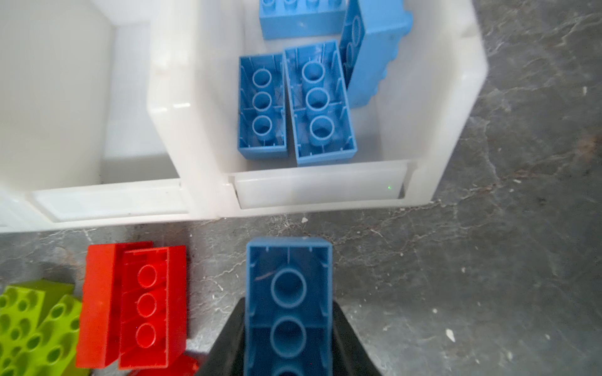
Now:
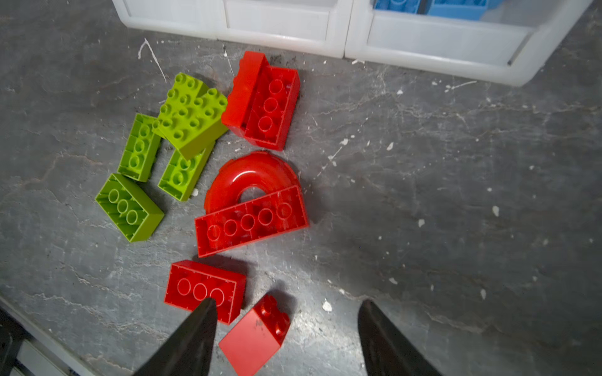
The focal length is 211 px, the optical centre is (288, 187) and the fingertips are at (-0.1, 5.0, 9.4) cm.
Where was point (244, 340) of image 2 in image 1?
out of view
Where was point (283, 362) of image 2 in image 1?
out of view
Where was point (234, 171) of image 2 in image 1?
out of view
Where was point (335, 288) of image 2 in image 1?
out of view
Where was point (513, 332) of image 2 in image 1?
out of view
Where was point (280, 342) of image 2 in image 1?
out of view
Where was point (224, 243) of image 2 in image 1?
out of view
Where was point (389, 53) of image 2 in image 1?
[270, 208]
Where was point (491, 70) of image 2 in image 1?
[387, 202]
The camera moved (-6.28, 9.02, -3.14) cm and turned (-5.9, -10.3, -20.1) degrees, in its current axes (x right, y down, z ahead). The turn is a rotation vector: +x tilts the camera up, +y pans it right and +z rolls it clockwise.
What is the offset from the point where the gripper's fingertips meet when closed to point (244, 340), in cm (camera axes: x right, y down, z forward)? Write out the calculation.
Same point in image 1: out of view, so can't triangulate
Estimated depth ≈ 15.4 cm
Right of the camera ≈ -3.2 cm
Down from the camera ≈ 10.5 cm
Offset = (right, down, depth) - fingertips = (-3.2, 10.5, 15.4) - (-0.1, 5.0, 9.4) = (-3.1, 5.5, 6.0) cm
Between the fingers? no
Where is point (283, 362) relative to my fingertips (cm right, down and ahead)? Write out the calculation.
Same point in image 1: out of view, so can't triangulate
Estimated depth ≈ 17.4 cm
Right of the camera ≈ -0.4 cm
Down from the camera ≈ 13.5 cm
Offset = (right, down, depth) - fingertips = (-0.4, 13.5, 17.4) - (-0.1, 5.0, 9.4) = (-0.3, 8.5, 8.0) cm
Between the fingers? no
